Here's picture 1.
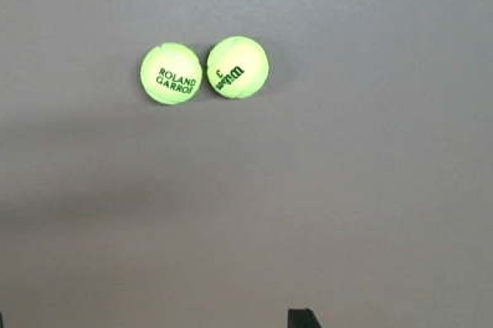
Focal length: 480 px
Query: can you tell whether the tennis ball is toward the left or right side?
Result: left
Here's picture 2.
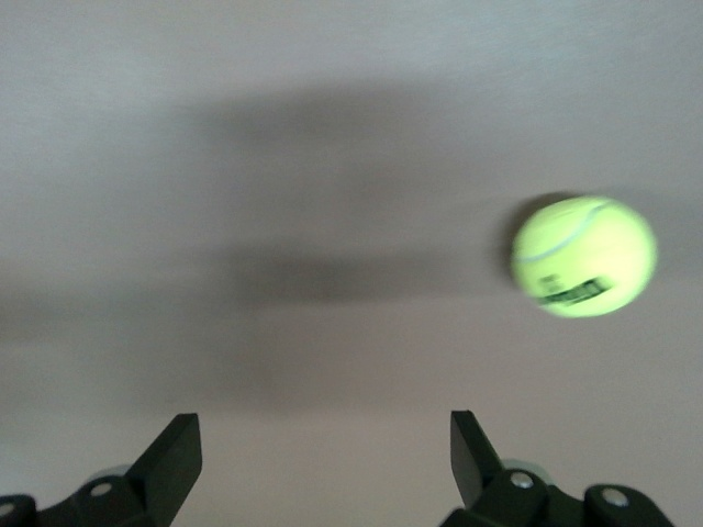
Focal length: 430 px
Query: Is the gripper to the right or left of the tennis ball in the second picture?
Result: left
